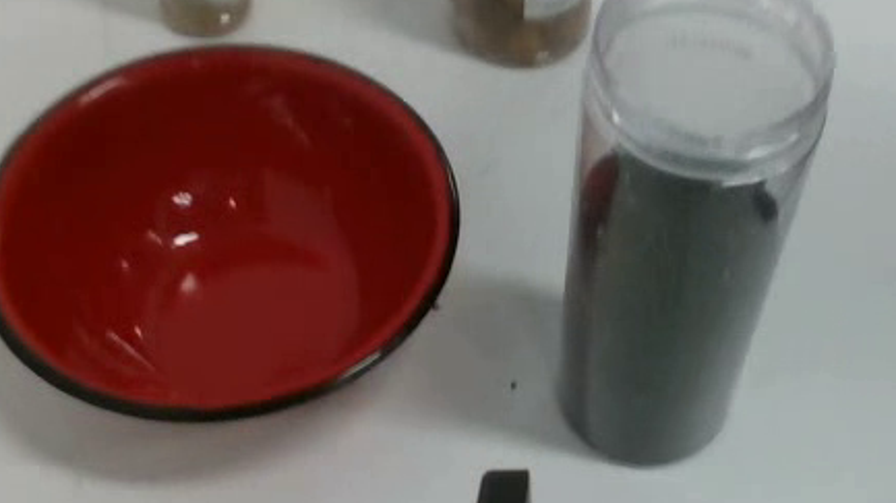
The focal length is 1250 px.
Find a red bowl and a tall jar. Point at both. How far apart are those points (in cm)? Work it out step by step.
Red bowl: at (212, 230), depth ≈ 47.7 cm
Tall jar: at (688, 222), depth ≈ 32.4 cm
Difference across the image ≈ 17.1 cm
Depth difference = 47.7 − 32.4 = 15.3 cm
Total distance = √(difference across the image² + depth difference²) = √(17.1² + 15.3²) = 22.9 cm
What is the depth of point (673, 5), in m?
0.320
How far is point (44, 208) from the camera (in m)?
0.430
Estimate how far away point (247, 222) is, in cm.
48.0
